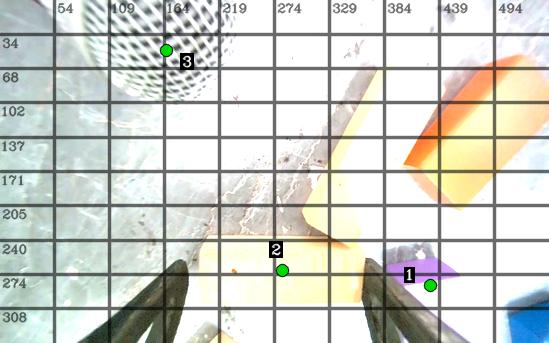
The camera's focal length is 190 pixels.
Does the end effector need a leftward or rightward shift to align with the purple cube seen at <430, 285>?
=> right
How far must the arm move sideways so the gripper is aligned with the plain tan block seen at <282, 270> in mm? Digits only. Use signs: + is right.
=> 5
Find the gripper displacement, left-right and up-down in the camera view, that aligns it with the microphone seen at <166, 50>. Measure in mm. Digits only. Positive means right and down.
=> [-26, -90]
